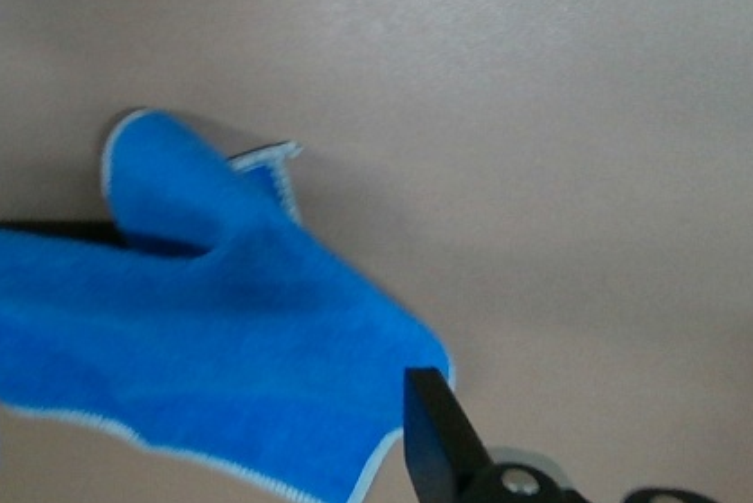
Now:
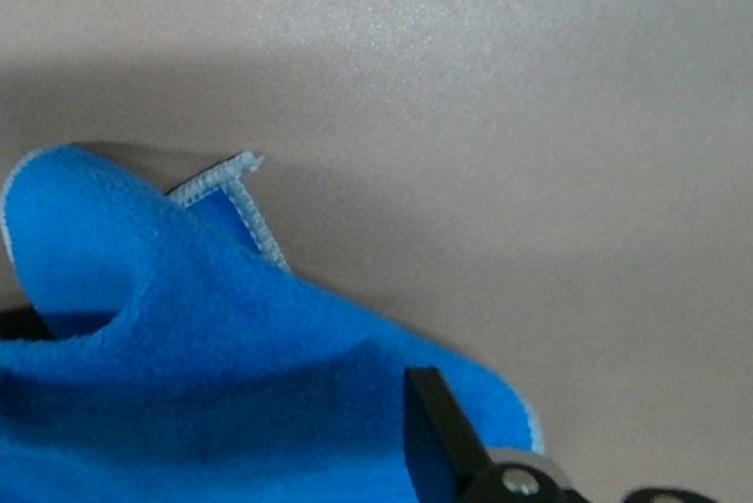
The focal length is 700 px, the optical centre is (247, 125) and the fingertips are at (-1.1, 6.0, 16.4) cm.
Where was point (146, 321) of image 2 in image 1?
[228, 259]
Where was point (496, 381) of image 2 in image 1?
[432, 338]
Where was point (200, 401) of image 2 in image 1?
[246, 313]
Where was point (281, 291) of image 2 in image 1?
[312, 252]
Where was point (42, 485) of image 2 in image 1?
[102, 349]
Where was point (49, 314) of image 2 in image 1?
[130, 232]
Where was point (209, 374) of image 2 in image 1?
[257, 297]
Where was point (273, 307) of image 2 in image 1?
[305, 261]
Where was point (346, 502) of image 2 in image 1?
[308, 400]
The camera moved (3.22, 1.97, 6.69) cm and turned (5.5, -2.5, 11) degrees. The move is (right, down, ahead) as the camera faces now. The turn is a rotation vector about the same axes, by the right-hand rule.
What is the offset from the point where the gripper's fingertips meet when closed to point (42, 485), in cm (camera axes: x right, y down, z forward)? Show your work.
In image 1: (102, 349)
Lens distortion: small
Without the rotation = (102, 349) rotated by (-5.5, 2.5, -11) degrees = (182, 445)
Shift in x = 182 - 42 = 140 px
Pixels from centre = 182 - 247 = -65 px
Depth = (focal length * move right - pixels from centre * move ahead) / shift = (700 * 3.22 - (-65) * 6.69) / 140 = (2254 - (-434.85)) / 140 = 2688.85 / 140 = 19.2 cm
Right of the camera = (x - centre x) * depth / focal length = (42 - 247) * 19.2 / 700 = -5.6 cm
Down from the camera = (y - centre y) * depth / focal length = (485 - 125) * 19.2 / 700 = 9.9 cm
Offset = (right, down, depth) - fingertips = (-5.6, 9.9, 19.2) - (-1.1, 6.0, 16.4) = (-4.5, 3.9, 2.8) cm
Would closing now pinch that exact spot? no
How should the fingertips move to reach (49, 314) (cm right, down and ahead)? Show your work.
In image 1: (130, 232)
Lens distortion: small
Without the rotation = (130, 232) rotated by (-5.5, 2.5, -11) degrees = (188, 319)
Shift in x = 188 - 49 = 139 px
Pixels from centre = 188 - 247 = -59 px
Depth = (focal length * move right - pixels from centre * move ahead) / shift = (700 * 3.22 - (-59) * 6.69) / 139 = (2254 - (-394.71)) / 139 = 2648.71 / 139 = 19.1 cm
Right of the camera = (x - centre x) * depth / focal length = (49 - 247) * 19.1 / 700 = -5.4 cm
Down from the camera = (y - centre y) * depth / focal length = (314 - 125) * 19.1 / 700 = 5.2 cm
Offset = (right, down, depth) - fingertips = (-5.4, 5.2, 19.1) - (-1.1, 6.0, 16.4) = (-4.3, -0.8, 2.7) cm
Would closing now pinch that exact spot? no
